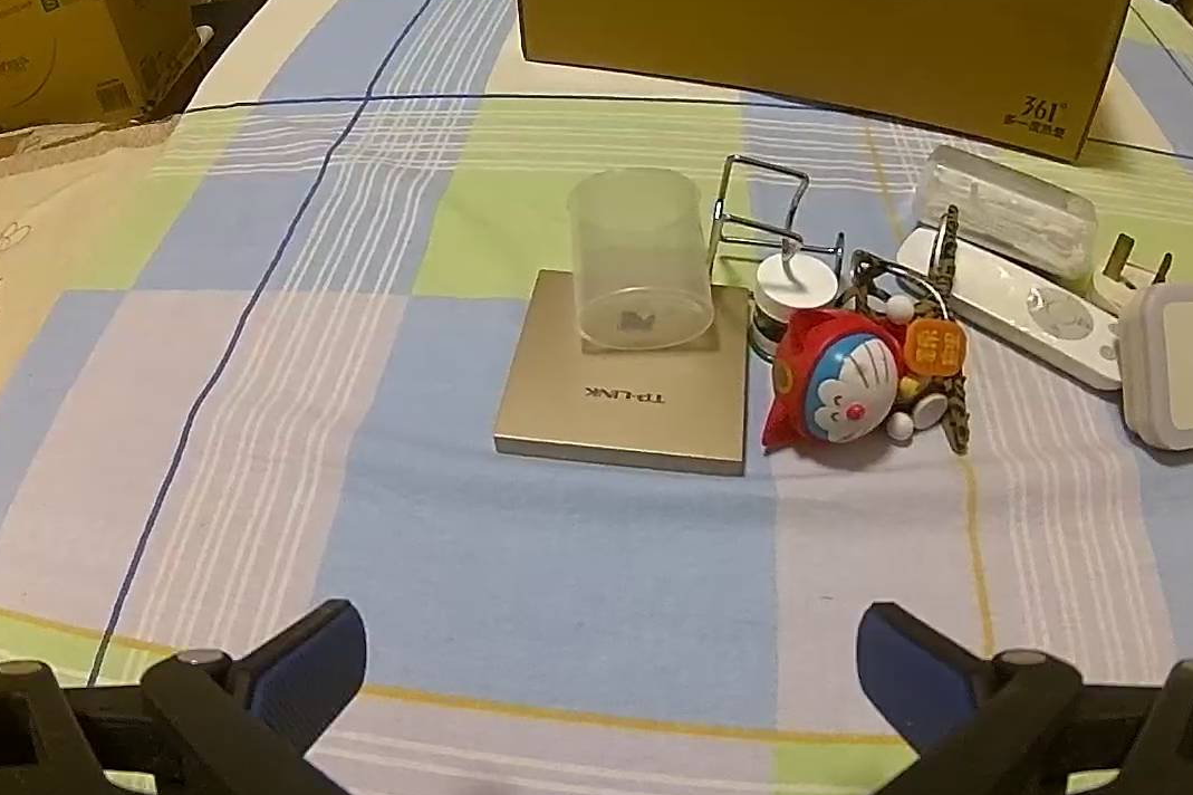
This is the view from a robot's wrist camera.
To place the frosted translucent plastic cup @ x=656, y=255 at the Doraemon toy @ x=836, y=371, which direction across the image would it travel, left or right?
Right.
Fingers open to 3 centimeters. Is the Doraemon toy @ x=836, y=371 too wide for them? Reply YES or NO.
YES.
